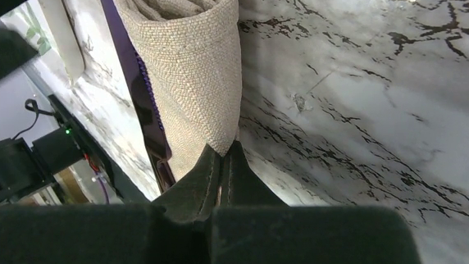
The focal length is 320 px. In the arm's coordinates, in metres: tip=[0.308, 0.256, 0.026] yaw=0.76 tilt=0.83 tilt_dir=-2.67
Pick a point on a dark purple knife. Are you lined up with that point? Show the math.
Dark purple knife: pixel (134, 67)
Where the gripper would land if lowered vertically: (241, 137)
Offset right in the image ≈ -0.046 m
Offset up in the image ≈ 0.030 m
Image right, in the arm's axes = (cos(yaw), sin(yaw)) = (cos(0.76), sin(0.76)) = (0.725, 0.689)
Image up, in the arm's axes = (-sin(yaw), cos(yaw)) = (-0.689, 0.725)
Move = offset right × image right + offset up × image up = -0.046 × (0.725, 0.689) + 0.030 × (-0.689, 0.725) = (-0.054, -0.010) m
Target = tip + move = (0.308, 0.256) + (-0.054, -0.010) = (0.254, 0.246) m
Length of the move = √((-0.054)² + (-0.010)²) = 0.055 m
Lined up (within 0.02 m)? 0.055 ≥ 0.02, so no
